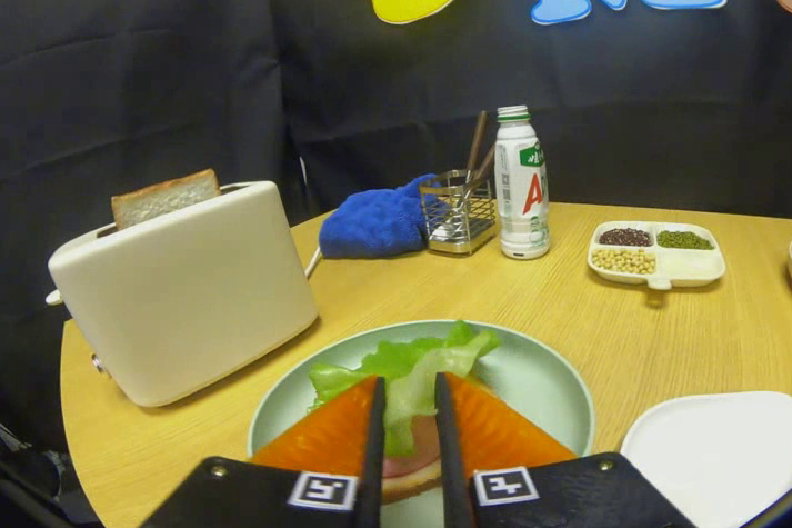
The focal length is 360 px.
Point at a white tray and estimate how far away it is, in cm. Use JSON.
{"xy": [689, 268], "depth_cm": 30.3}
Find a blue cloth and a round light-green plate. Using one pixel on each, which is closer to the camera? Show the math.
Blue cloth: pixel (372, 229), depth: about 50.2 cm
Round light-green plate: pixel (530, 376), depth: about 21.7 cm
Comparison: 21.7 < 50.2
Answer: round light-green plate
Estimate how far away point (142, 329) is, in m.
0.216
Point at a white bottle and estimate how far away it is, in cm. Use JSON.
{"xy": [520, 173], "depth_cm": 40.1}
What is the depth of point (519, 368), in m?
0.226
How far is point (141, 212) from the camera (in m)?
0.265
